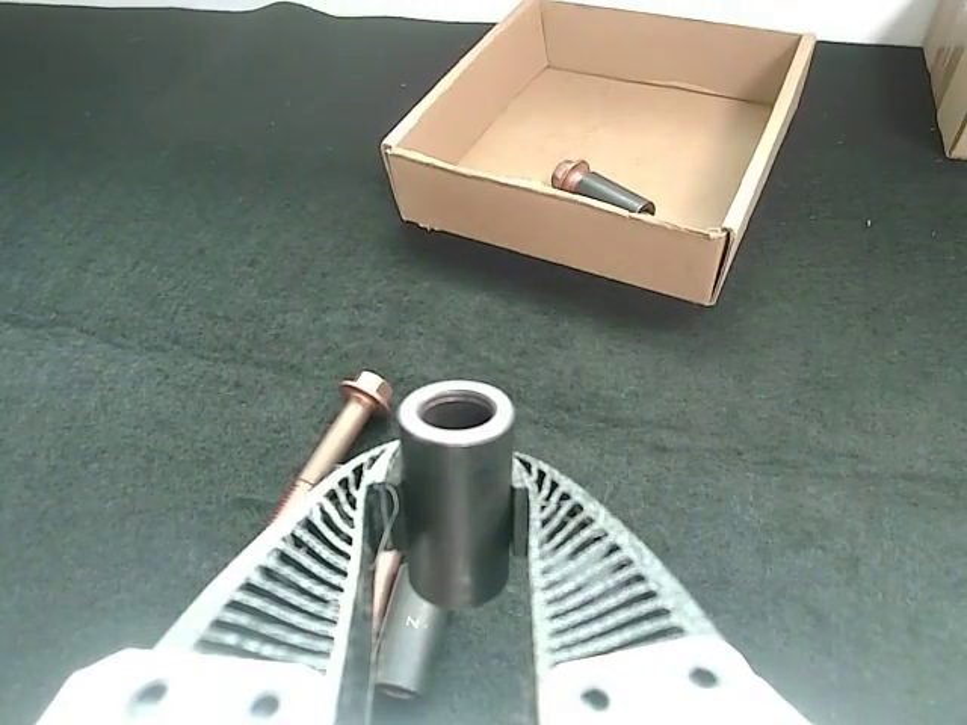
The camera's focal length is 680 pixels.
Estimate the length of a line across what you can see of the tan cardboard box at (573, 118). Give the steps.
Physical span ~ 15.5 cm
Edge pixels: (441, 82), (768, 173)
Span in the image = sqrt((768 - 441)**2 + (173 - 82)**2) = 339 px
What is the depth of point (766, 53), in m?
0.341
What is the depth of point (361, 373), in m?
0.260
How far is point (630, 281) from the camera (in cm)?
28.3
